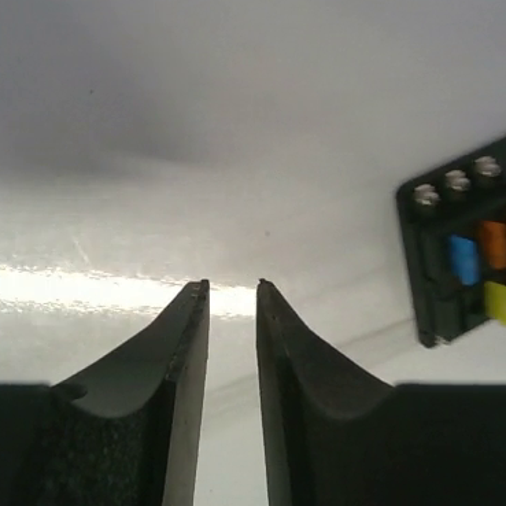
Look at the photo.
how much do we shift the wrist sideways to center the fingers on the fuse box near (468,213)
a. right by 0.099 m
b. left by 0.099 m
a
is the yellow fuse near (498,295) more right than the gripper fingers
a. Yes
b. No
a
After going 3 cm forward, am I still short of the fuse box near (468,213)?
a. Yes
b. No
a
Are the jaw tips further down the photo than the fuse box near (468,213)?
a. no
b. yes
b
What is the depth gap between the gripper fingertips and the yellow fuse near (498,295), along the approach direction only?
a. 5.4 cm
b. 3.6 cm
b
